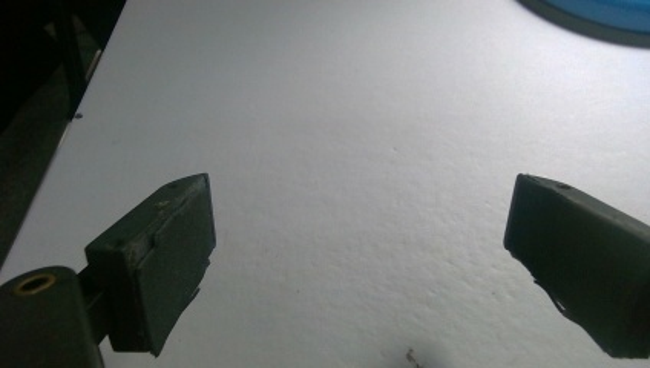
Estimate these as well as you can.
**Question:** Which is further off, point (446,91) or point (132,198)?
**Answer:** point (446,91)

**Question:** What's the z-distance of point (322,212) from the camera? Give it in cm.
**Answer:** 13.0

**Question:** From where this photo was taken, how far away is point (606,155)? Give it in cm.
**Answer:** 14.3

